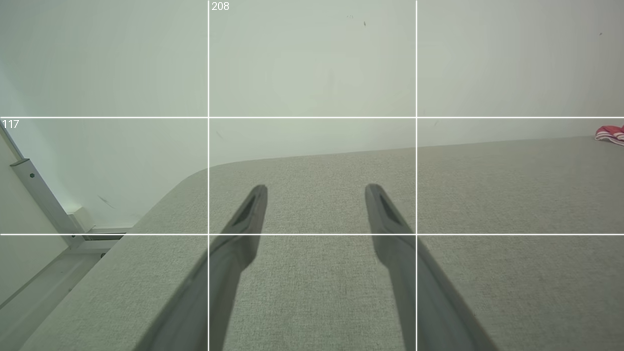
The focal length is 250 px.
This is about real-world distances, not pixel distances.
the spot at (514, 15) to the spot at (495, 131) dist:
27.7cm
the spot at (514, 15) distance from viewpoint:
54.8cm
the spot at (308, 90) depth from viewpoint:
64.3cm
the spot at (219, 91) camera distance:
65.7cm
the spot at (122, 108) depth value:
69.6cm
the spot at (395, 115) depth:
66.0cm
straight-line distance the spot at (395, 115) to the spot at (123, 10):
73.3cm
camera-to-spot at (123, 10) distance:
59.3cm
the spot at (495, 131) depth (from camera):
66.3cm
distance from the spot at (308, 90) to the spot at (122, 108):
53.9cm
